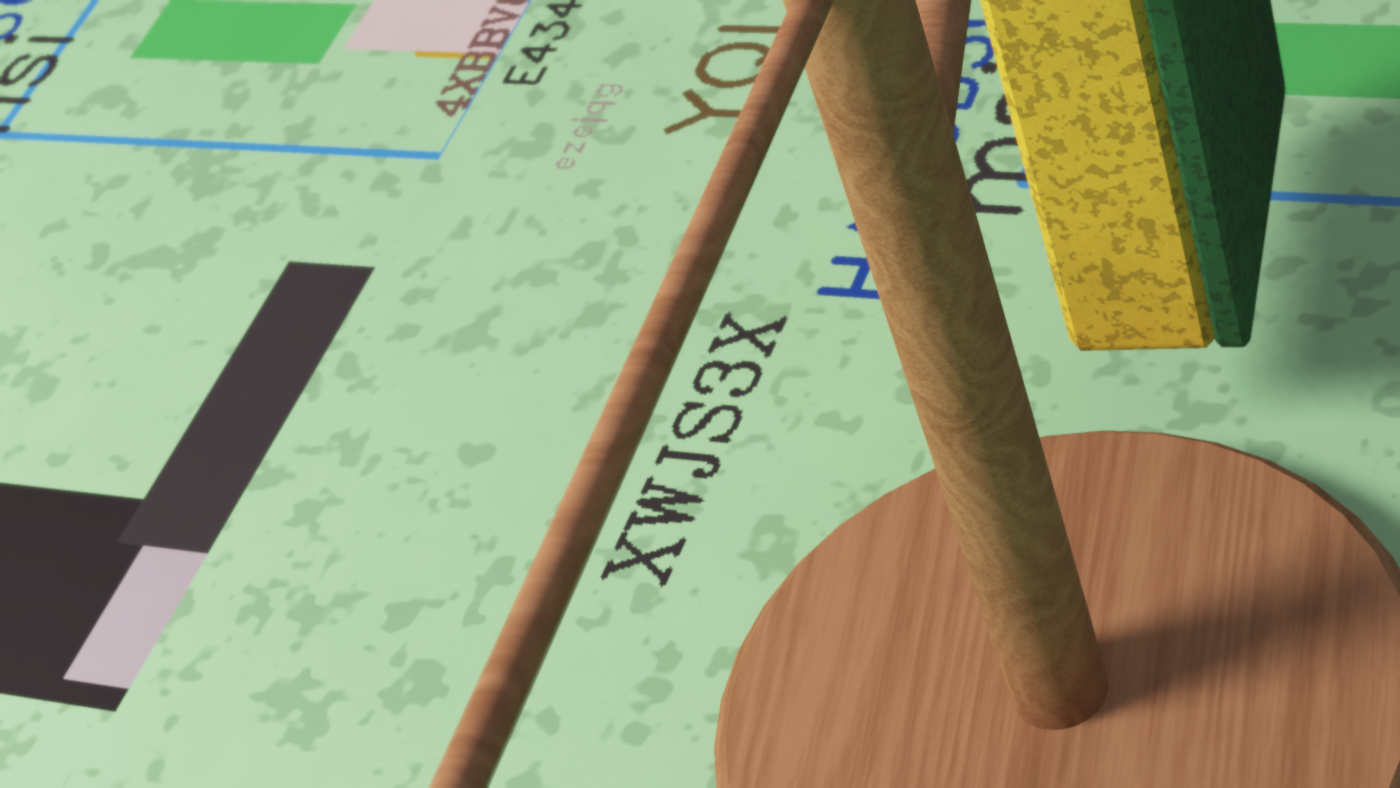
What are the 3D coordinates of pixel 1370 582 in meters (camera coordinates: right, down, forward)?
(0.117, 0.033, 0.491)

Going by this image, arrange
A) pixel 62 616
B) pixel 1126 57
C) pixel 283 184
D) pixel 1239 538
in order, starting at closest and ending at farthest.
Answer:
1. pixel 1126 57
2. pixel 1239 538
3. pixel 62 616
4. pixel 283 184

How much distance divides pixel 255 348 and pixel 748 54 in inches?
5.31

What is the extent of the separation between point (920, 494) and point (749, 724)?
2.32 inches

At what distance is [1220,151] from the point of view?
49.1cm

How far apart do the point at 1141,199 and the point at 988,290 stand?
8.2 cm

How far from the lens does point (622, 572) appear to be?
561mm

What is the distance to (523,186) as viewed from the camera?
0.65 meters

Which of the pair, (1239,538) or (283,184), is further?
(283,184)

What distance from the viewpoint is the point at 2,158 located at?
72.1 centimetres

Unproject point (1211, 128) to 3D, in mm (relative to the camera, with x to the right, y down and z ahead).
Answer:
(88, -46, 483)

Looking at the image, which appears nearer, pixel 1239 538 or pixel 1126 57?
pixel 1126 57

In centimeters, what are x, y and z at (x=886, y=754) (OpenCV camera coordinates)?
(3.3, 6.3, 49.4)

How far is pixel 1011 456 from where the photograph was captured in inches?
17.33

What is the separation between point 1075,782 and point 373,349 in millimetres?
217

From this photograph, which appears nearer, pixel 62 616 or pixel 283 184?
pixel 62 616

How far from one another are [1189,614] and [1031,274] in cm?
11.2

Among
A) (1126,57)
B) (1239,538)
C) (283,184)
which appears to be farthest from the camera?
(283,184)

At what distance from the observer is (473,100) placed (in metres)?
0.68

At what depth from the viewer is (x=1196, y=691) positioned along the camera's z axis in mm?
485

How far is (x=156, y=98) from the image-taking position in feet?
2.36

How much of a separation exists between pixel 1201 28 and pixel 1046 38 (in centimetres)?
2.8

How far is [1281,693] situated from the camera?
1.574 ft
